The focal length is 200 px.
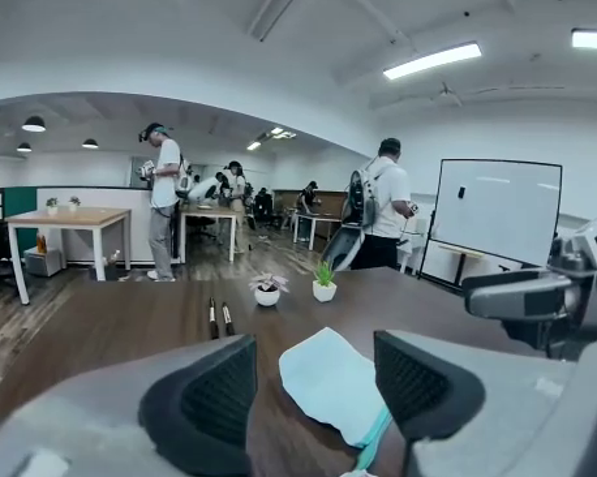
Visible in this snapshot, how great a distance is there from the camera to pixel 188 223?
3531mm

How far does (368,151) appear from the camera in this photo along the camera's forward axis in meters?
3.404

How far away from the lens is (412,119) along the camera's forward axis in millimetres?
2742

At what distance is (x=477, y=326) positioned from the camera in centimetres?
39.9

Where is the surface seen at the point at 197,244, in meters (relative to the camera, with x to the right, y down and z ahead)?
(-1.839, 0.110, 3.408)

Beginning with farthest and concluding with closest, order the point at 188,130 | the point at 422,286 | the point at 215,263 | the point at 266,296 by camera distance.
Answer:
the point at 188,130 > the point at 215,263 > the point at 422,286 > the point at 266,296

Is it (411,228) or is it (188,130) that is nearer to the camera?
(411,228)

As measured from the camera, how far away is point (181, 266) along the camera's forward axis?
2378 mm

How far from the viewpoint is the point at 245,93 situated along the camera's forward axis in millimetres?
2241

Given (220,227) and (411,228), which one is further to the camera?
(220,227)

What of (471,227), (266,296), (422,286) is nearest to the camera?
(266,296)

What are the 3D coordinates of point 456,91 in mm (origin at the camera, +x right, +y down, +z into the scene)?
(2144, -2043, 1830)

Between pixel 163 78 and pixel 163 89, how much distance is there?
138 mm

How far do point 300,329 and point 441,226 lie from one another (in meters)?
1.923

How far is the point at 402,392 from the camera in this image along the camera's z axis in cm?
6.1

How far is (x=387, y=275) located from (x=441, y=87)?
3.057 m

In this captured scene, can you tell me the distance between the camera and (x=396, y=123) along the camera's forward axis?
3007 millimetres

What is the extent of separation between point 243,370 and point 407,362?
0.224 feet

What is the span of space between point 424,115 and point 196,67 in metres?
3.421

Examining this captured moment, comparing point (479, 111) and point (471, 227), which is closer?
point (471, 227)

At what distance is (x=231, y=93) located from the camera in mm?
2160

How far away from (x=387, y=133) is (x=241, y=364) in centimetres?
407.4

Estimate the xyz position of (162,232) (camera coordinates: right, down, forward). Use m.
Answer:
(-1.304, -0.053, 1.702)
